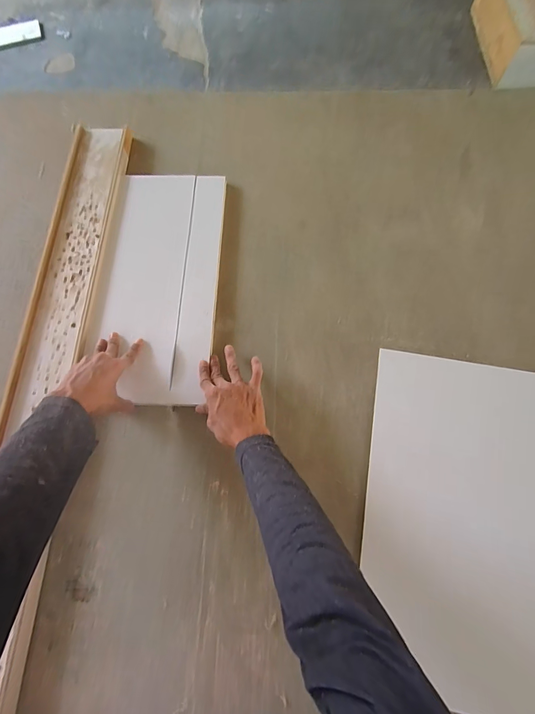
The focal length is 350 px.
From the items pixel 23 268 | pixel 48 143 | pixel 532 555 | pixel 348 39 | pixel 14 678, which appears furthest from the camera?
pixel 348 39

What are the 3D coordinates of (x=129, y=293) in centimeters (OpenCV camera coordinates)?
(-25.4, -11.6, 64.4)

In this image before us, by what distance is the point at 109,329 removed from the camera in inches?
24.38

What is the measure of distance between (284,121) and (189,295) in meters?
0.484

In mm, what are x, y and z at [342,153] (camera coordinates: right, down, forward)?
(159, -431, 743)

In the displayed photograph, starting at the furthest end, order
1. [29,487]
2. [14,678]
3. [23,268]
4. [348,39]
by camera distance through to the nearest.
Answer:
1. [348,39]
2. [23,268]
3. [14,678]
4. [29,487]

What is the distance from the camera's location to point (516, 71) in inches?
69.82

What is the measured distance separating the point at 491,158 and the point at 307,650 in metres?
0.921

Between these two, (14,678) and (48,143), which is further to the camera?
(48,143)

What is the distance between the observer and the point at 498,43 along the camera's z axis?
1.747 m

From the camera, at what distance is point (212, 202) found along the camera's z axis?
0.714 m

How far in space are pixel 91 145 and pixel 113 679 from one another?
0.949 meters

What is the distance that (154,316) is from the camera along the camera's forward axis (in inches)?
24.78

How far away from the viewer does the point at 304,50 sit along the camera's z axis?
1.944 meters

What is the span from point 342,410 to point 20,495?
1.453ft

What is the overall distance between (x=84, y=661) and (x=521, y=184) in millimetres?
1115

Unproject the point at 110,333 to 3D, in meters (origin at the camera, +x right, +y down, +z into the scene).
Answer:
(-0.276, -0.042, 0.614)

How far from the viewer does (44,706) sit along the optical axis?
1.506 feet

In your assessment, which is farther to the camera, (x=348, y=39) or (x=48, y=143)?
(x=348, y=39)

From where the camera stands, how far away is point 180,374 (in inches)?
23.42

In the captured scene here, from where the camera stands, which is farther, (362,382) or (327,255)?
(327,255)

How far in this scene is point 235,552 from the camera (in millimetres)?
524

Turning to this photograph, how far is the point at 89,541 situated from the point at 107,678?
175 mm
